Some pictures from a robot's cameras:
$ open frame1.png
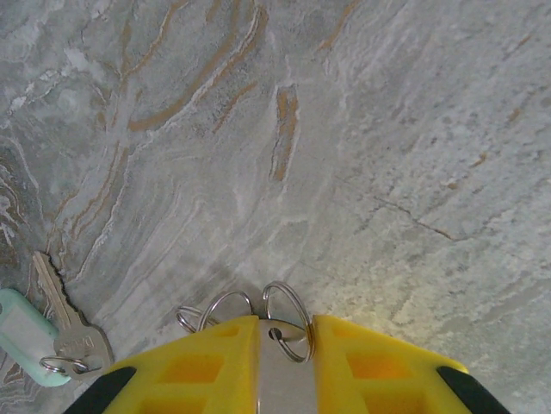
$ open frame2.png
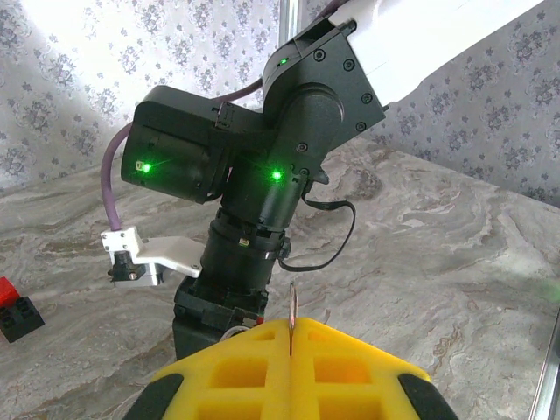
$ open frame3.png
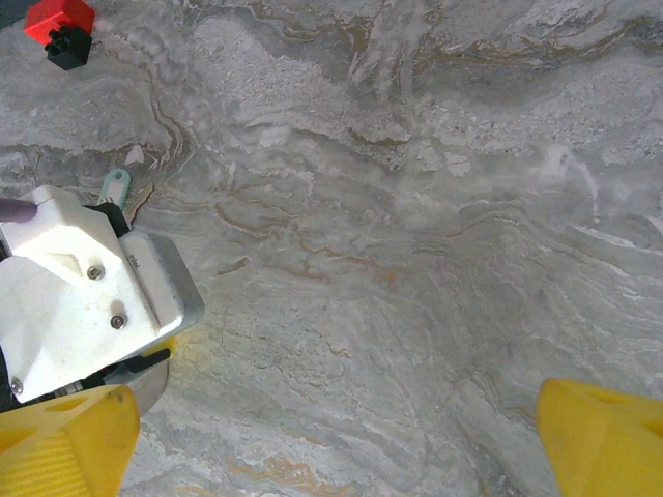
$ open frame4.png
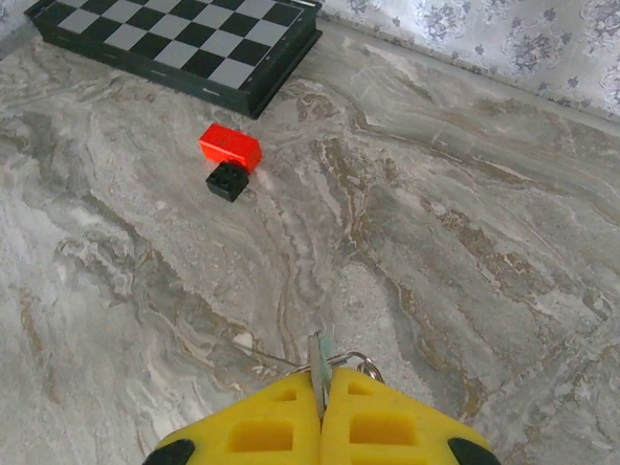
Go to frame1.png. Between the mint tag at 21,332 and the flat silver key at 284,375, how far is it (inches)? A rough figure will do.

4 in

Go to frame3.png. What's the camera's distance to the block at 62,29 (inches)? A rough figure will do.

15 in

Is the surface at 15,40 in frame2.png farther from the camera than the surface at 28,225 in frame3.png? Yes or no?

yes

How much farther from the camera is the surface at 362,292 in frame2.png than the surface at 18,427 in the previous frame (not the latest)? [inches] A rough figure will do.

13 in

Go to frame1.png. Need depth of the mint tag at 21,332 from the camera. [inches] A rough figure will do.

5 in

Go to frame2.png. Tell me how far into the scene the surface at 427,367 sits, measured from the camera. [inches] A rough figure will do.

13 in

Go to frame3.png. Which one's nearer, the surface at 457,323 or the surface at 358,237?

the surface at 457,323

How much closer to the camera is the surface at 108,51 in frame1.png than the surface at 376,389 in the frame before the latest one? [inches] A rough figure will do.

4 in

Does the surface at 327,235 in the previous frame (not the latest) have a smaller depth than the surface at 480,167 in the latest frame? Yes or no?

yes

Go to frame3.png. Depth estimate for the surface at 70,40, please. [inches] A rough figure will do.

15 in

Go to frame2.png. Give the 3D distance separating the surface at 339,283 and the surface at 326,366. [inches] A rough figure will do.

14 in

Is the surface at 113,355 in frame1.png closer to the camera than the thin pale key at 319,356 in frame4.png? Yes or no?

no

